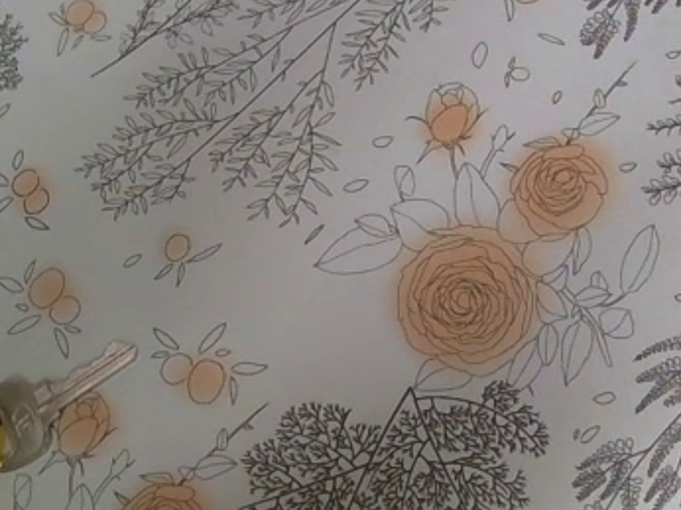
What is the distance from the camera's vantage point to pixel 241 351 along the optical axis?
22.5 centimetres

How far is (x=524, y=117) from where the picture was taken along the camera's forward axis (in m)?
0.223

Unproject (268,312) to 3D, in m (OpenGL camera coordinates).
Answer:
(-0.020, -0.017, -0.226)

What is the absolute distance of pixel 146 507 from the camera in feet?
0.718

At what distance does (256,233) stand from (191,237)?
0.020 m

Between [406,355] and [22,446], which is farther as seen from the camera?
[22,446]

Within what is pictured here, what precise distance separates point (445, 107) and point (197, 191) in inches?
3.14

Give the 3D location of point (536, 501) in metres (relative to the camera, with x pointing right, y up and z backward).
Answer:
(0.051, -0.064, -0.191)

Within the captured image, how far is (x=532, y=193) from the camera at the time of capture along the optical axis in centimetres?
21.5

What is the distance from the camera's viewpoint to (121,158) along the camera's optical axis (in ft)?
0.833

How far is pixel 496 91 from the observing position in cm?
22.7

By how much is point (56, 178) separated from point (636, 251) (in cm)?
18.1

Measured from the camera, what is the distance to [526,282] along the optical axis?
209 mm

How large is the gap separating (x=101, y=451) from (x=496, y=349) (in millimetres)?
117

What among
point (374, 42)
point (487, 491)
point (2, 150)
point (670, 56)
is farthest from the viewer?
point (2, 150)

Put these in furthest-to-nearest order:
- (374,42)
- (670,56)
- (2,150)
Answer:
(2,150)
(374,42)
(670,56)

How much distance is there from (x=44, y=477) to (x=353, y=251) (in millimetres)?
110

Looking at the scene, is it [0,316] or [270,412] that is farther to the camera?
[0,316]

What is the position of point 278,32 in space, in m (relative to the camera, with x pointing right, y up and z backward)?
(-0.019, 0.071, -0.252)

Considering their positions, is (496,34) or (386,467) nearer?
(386,467)

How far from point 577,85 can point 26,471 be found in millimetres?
196

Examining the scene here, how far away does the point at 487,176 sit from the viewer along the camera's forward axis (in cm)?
22.0

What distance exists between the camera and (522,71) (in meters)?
0.227
